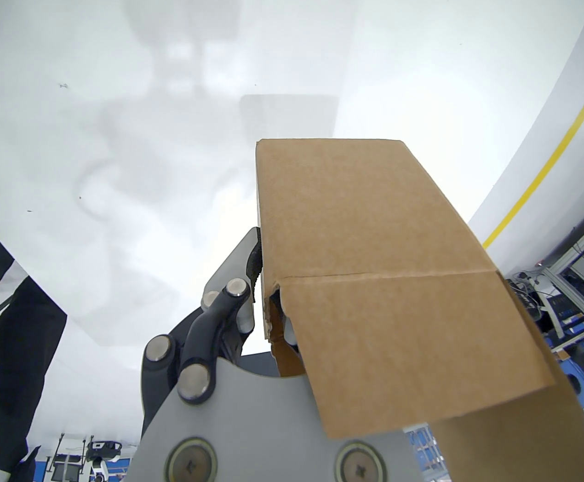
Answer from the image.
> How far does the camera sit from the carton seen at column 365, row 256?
7.2 cm.
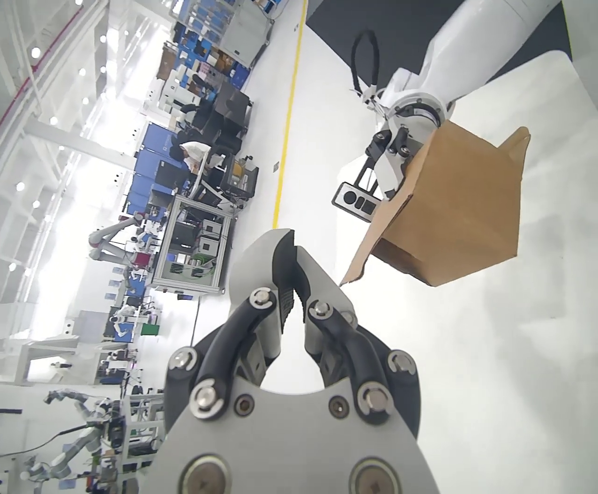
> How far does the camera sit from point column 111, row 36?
542.8 cm.
